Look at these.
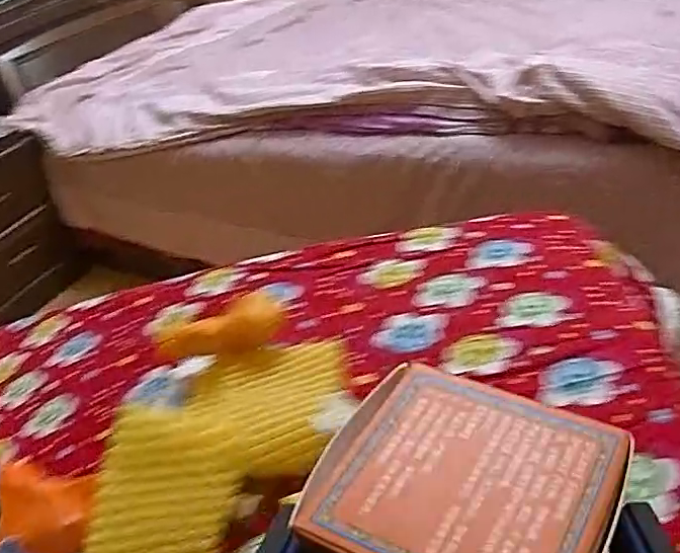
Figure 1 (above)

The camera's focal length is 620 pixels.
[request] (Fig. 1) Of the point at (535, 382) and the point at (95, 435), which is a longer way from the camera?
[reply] The point at (95, 435).
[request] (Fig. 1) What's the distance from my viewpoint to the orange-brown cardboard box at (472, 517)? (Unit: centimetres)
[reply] About 9.0 cm.
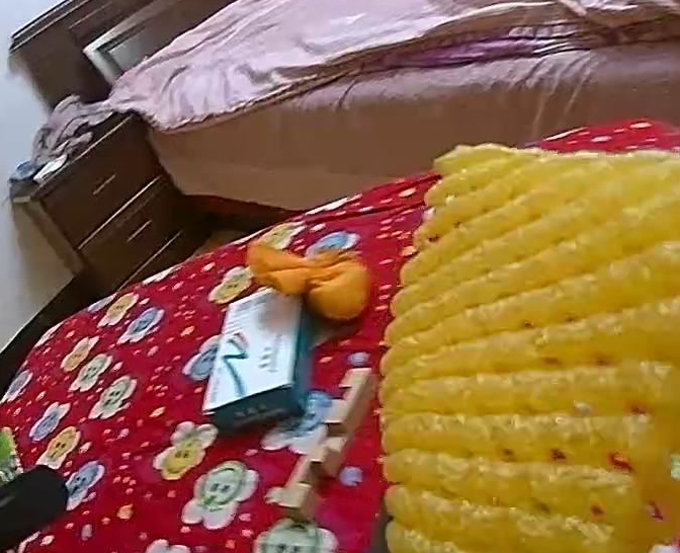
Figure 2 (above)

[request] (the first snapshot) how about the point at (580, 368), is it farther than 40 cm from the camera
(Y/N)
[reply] N.
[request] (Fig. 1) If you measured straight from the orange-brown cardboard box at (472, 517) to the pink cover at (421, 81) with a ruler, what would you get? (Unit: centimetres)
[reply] About 103.4 cm.
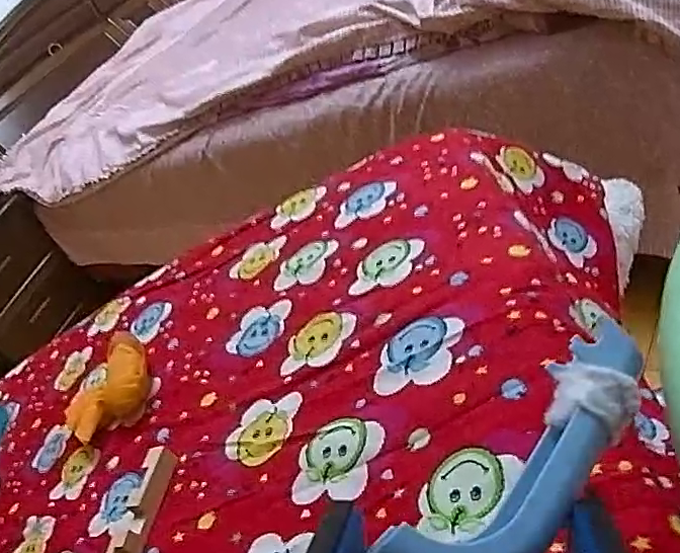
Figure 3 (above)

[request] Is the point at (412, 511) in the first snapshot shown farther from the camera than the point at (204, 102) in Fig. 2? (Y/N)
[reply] N.
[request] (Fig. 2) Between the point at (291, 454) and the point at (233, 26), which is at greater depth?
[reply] The point at (233, 26).
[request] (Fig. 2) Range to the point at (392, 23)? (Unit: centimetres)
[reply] About 117.8 cm.
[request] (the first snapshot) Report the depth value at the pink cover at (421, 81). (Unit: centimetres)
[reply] About 104.5 cm.
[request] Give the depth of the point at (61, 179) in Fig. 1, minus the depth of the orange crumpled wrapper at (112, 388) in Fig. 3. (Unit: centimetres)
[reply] 145.4 cm.
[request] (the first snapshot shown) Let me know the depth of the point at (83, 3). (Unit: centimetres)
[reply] About 211.0 cm.
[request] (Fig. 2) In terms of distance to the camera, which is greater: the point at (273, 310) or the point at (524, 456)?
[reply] The point at (273, 310).
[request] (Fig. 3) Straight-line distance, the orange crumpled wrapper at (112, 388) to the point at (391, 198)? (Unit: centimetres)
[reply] About 18.7 cm.
